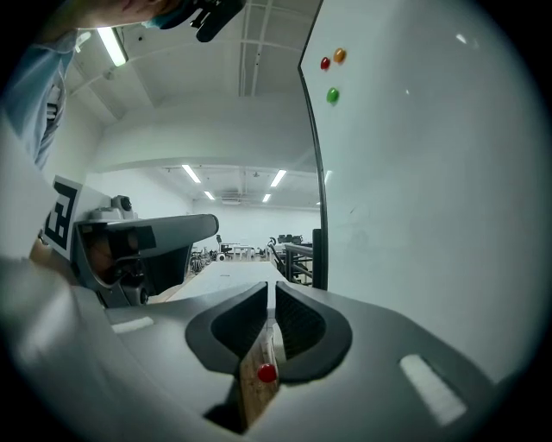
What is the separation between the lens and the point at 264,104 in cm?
175.1

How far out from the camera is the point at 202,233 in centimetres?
11.5

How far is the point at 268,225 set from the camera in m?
5.66

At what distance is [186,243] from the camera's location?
4.08 inches

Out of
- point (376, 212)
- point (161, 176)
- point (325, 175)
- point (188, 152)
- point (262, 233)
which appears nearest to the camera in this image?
point (376, 212)

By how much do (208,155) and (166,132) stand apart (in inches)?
34.18

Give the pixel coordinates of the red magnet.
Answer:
(266,372)

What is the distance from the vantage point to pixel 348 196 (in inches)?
6.56

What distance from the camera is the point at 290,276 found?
154.7 centimetres

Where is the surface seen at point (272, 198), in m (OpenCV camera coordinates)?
(-0.152, -0.847, 5.461)

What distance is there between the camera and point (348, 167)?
16.2 cm

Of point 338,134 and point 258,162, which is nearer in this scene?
point 338,134

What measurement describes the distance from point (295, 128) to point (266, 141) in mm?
583

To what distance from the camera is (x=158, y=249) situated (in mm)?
87

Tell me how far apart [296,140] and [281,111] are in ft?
1.96

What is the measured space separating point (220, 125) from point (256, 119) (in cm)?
55.7

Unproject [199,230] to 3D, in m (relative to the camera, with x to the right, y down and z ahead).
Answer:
(-0.072, 0.010, 0.113)

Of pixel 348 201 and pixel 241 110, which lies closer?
pixel 348 201
